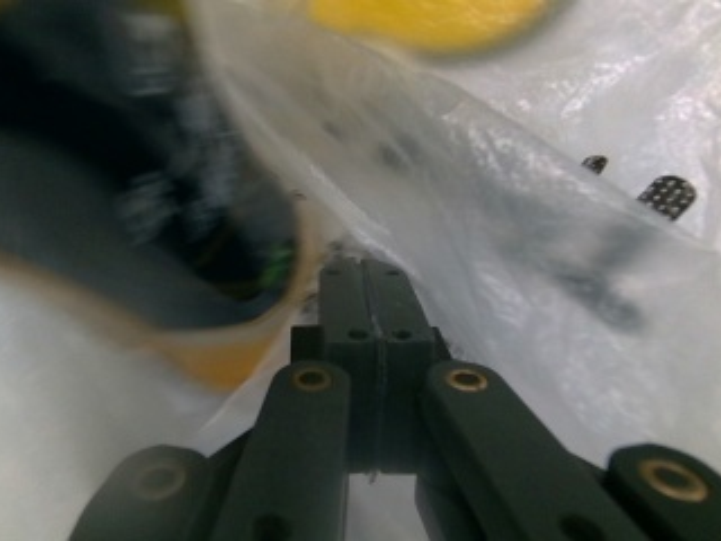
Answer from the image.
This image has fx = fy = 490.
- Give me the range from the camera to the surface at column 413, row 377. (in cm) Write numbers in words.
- Eight centimetres
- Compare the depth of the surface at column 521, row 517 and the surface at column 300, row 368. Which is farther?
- The surface at column 300, row 368
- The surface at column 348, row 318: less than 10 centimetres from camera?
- Yes
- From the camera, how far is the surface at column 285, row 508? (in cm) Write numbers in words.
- Five centimetres
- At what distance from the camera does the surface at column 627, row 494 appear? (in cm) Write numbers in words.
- Six centimetres
